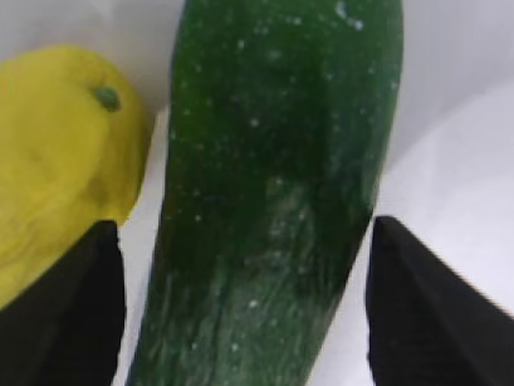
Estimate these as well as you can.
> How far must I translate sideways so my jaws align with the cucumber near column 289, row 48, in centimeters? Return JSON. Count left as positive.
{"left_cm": -0.8}
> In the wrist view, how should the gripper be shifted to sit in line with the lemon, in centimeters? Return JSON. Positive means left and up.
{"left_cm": 3.9, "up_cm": 2.1}
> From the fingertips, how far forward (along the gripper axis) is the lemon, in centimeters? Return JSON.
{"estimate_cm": 0.7}
